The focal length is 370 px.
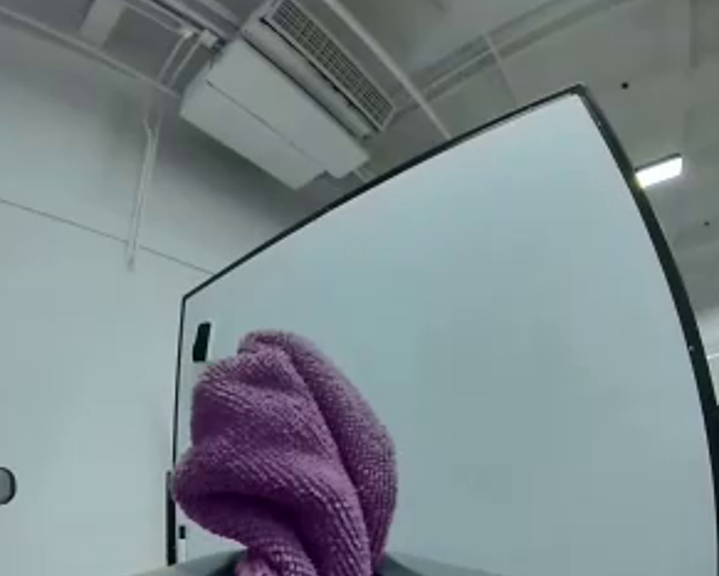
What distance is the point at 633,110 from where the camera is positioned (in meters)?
2.76

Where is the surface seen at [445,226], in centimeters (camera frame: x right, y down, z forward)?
(15.2, -11.1, 66.7)

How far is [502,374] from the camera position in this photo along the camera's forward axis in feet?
1.70

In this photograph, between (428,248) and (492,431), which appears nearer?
(492,431)

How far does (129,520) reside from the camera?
1045 mm

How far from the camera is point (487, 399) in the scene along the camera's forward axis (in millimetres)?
518

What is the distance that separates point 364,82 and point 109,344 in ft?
5.67

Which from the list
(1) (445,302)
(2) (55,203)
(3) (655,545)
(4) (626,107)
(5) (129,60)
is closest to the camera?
(3) (655,545)

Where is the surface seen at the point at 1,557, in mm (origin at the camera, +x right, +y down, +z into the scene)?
(-1121, 769, 652)

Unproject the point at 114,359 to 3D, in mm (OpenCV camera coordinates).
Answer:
(-959, 245, 1270)

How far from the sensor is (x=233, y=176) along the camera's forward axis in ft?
7.37

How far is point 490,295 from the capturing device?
0.57 meters

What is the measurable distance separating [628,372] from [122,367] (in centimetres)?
155.9

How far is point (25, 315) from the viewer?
1055mm

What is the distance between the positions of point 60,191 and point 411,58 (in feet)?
6.78

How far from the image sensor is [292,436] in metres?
0.09

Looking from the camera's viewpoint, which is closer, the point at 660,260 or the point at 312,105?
the point at 660,260

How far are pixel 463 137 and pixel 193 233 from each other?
153.0 cm

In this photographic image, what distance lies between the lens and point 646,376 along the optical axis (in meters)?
0.41

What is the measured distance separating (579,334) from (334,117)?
6.161ft

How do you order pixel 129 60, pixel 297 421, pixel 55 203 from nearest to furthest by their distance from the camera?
pixel 297 421, pixel 55 203, pixel 129 60

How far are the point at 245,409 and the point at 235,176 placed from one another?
2.41 metres

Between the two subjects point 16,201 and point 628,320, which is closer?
point 628,320
